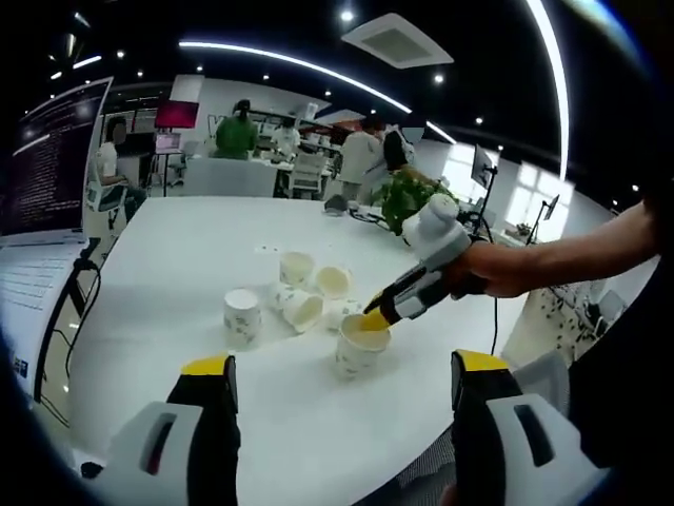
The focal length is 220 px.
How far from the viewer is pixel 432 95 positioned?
3218 mm

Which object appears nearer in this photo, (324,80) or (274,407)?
(274,407)

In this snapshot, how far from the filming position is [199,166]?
86.6 cm

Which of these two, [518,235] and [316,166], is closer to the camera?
[316,166]

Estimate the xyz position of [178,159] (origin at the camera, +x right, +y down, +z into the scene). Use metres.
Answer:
(-2.938, -1.672, 2.905)

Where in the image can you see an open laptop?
(48, 157)

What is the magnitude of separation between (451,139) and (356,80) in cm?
286.8

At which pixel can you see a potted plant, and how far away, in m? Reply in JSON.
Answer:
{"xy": [405, 194], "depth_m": 0.848}

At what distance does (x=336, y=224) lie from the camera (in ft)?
3.342

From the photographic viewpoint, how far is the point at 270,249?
2.078 feet

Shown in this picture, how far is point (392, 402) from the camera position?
283 millimetres

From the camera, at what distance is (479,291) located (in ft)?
0.833

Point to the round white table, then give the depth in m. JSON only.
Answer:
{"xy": [190, 242], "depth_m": 0.536}

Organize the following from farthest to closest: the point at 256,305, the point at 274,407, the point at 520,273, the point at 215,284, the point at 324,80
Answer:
the point at 324,80
the point at 215,284
the point at 256,305
the point at 274,407
the point at 520,273

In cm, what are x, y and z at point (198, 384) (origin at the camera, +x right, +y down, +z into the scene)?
(-5.9, 5.3, 6.5)

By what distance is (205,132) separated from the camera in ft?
10.376

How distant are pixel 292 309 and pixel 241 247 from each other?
1.091 feet

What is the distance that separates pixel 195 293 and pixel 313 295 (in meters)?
0.249

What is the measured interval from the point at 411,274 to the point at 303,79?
15.803 ft

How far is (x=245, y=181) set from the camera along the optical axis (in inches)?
40.56
